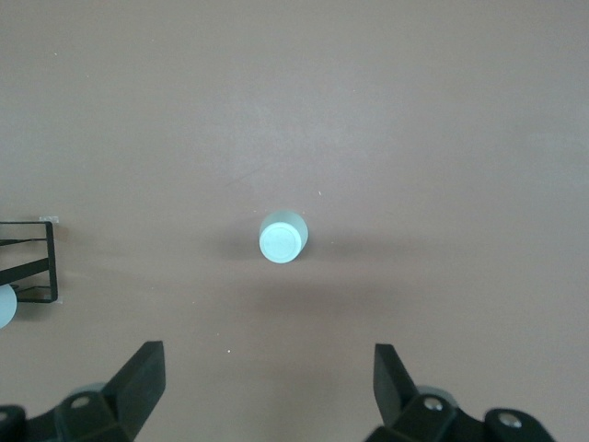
Q: From this vantage point, how far off is the spot at pixel [153, 203] (inches)? Just the number.
A: 22.0
Q: Give the depth of the spot at pixel [40, 356] relative to the camera. [inches] Just the number.
A: 23.4
Q: what is distance of the spot at pixel [369, 344] to the camera
[inches] Just the number.
A: 23.0
